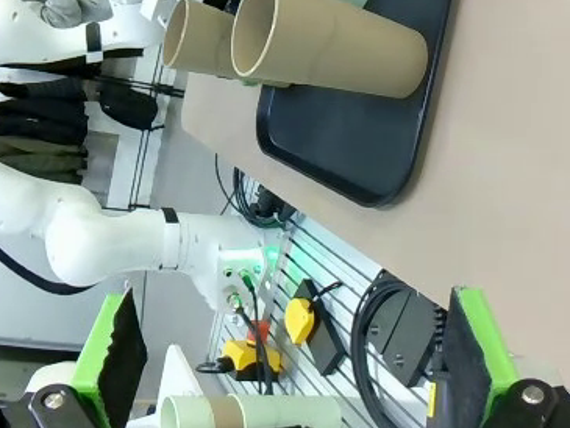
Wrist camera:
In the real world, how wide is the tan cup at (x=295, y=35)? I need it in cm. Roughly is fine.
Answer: 7 cm
